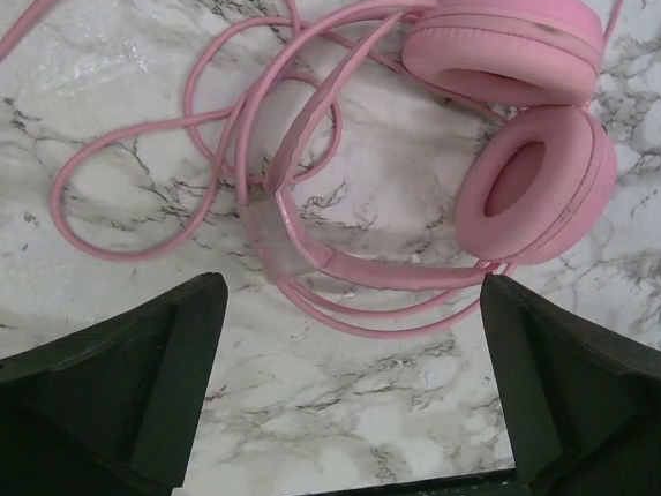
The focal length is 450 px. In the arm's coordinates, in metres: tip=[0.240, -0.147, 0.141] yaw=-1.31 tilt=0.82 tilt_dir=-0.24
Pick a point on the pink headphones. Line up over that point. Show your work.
Pink headphones: at (511, 42)
Where the gripper would land: (281, 238)
Error right in the image: about 0.097 m
Error up in the image: about 0.093 m
Image right, in the arm's axes = (cos(yaw), sin(yaw)) = (cos(-1.31), sin(-1.31)) = (0.258, -0.966)
Image up, in the arm's axes = (-sin(yaw), cos(yaw)) = (0.966, 0.258)
Move = error right * image right + error up * image up = 0.097 * (0.258, -0.966) + 0.093 * (0.966, 0.258) = (0.115, -0.070) m
Goal = tip + move = (0.240, -0.147) + (0.115, -0.070) = (0.355, -0.217) m
Length of the move = sqrt(0.115^2 + (-0.070)^2) = 0.135 m
Lined up to begin with (within 0.02 m)? 0.135 >= 0.02, so no
